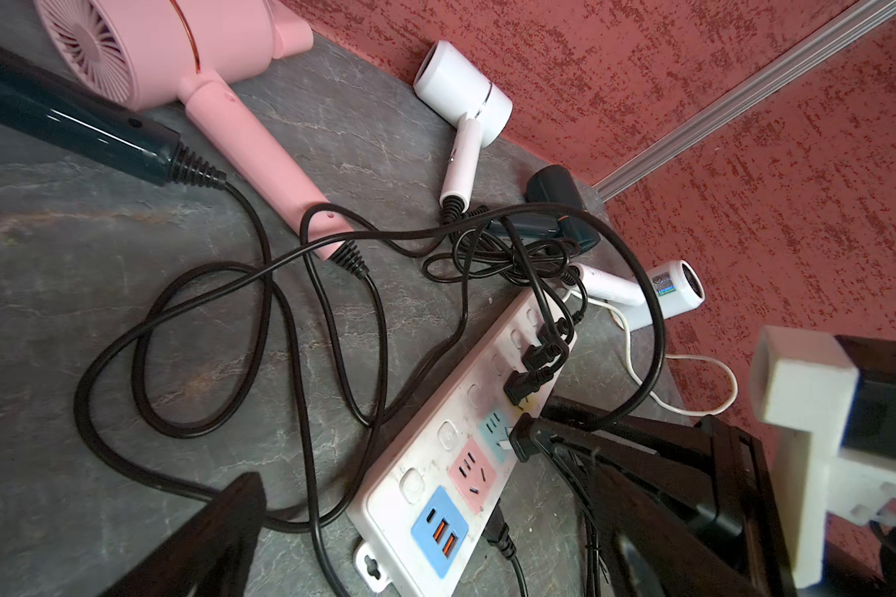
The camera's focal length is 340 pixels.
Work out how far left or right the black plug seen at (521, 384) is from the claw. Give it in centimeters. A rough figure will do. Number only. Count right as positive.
8
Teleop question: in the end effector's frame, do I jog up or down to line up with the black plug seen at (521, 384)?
down
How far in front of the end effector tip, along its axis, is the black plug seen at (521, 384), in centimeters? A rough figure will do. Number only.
16
